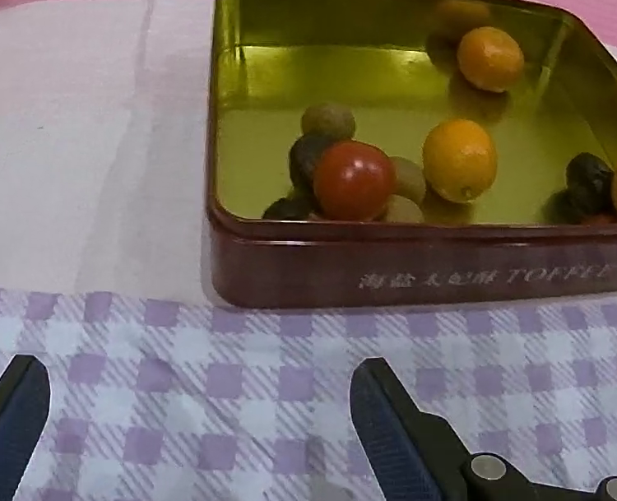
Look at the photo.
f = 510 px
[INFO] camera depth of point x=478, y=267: 18.3 centimetres
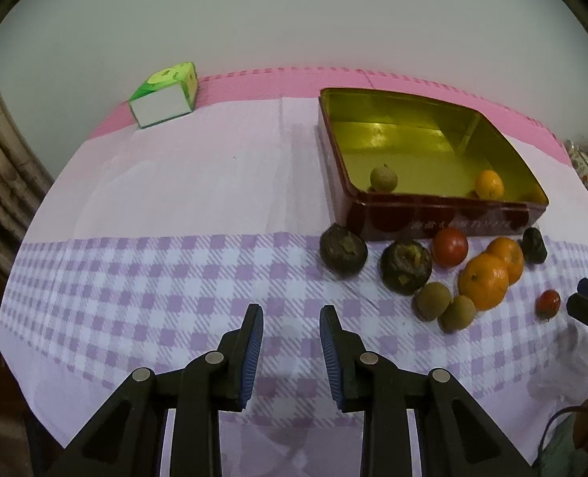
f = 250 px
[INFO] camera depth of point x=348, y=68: 40.4 centimetres
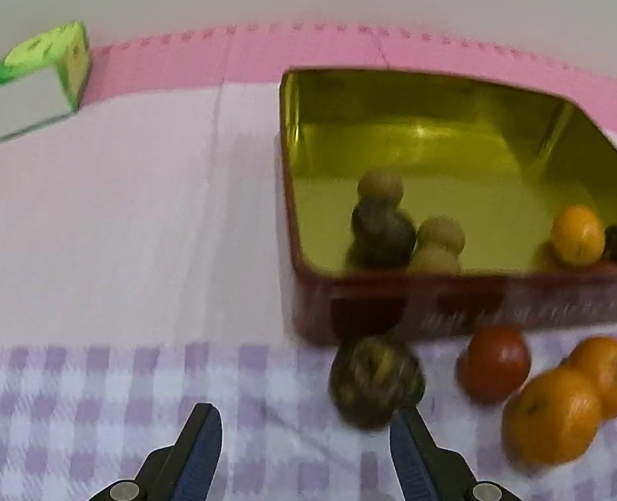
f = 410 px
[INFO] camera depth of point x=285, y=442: 15.0 centimetres
